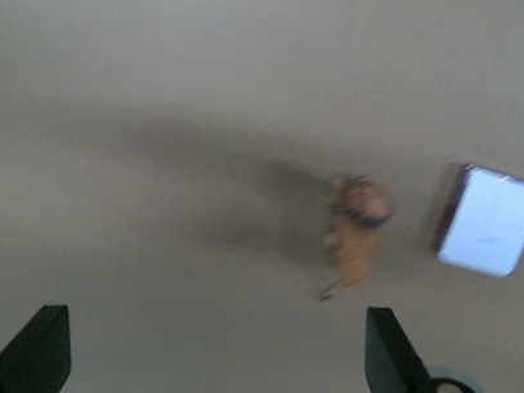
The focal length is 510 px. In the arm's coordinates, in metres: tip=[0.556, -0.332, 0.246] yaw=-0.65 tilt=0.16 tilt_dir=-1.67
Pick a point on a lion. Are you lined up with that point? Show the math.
Lion: pixel (360, 234)
Going straight down, the gripper lands at: (211, 134)
Error right in the picture ~ 0.113 m
Error up in the picture ~ -0.075 m
Picture right, in the arm's axes = (cos(yaw), sin(yaw)) = (cos(-0.65), sin(-0.65)) = (0.796, -0.605)
Picture up, in the arm's axes = (-sin(yaw), cos(yaw)) = (0.605, 0.796)
Move = error right * picture right + error up * picture up = 0.113 * (0.796, -0.605) + (-0.075) * (0.605, 0.796) = (0.045, -0.128) m
Goal = tip + move = (0.556, -0.332) + (0.045, -0.128) = (0.601, -0.460) m
Length of the move = sqrt(0.045**2 + (-0.128)**2) = 0.136 m
Lined up (within 0.02 m)? 0.136 >= 0.02, so no
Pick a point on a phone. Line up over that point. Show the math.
Phone: pixel (493, 220)
Going straight down, the gripper lands at: (211, 134)
Error right in the picture ~ 0.242 m
Error up in the picture ~ -0.084 m
Picture right, in the arm's axes = (cos(yaw), sin(yaw)) = (cos(-0.65), sin(-0.65)) = (0.796, -0.605)
Picture up, in the arm's axes = (-sin(yaw), cos(yaw)) = (0.605, 0.796)
Move = error right * picture right + error up * picture up = 0.242 * (0.796, -0.605) + (-0.084) * (0.605, 0.796) = (0.142, -0.213) m
Goal = tip + move = (0.556, -0.332) + (0.142, -0.213) = (0.698, -0.545) m
Length of the move = sqrt(0.142**2 + (-0.213)**2) = 0.256 m
Lined up before the move (within 0.02 m)? 0.256 >= 0.02, so no
